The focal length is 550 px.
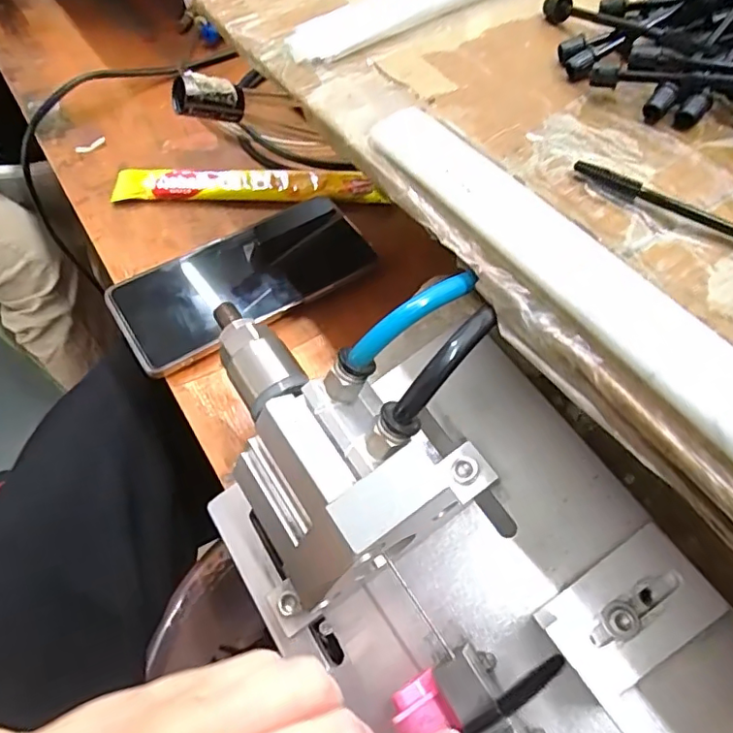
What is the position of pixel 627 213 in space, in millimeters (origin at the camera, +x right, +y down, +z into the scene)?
(97, -57, 203)

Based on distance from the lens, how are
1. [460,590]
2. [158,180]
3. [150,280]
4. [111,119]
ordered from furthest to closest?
[111,119] → [158,180] → [150,280] → [460,590]

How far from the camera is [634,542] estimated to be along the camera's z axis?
8.31 inches

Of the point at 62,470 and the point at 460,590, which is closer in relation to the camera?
the point at 460,590

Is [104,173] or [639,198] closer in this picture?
[639,198]

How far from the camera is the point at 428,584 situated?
227 mm

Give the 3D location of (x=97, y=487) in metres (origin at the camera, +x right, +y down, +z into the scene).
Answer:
(-0.182, 0.082, 0.370)

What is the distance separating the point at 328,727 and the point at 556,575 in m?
0.108

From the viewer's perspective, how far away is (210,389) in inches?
12.60

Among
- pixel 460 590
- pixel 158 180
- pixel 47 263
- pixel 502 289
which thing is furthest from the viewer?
pixel 47 263

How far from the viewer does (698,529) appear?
0.226 m

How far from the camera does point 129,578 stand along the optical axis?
0.355 m

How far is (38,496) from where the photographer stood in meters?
0.364

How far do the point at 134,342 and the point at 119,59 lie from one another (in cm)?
34.2

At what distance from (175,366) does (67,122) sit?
0.277 metres

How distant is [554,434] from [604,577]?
6.1 centimetres

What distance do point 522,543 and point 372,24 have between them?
254 millimetres

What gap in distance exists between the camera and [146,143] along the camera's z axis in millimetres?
435

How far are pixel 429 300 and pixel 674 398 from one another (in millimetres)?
84

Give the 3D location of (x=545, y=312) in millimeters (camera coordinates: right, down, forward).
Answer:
(59, -18, 179)

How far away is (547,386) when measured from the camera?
0.844 ft

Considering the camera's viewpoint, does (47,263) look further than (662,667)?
Yes

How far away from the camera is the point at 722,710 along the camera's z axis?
191 mm
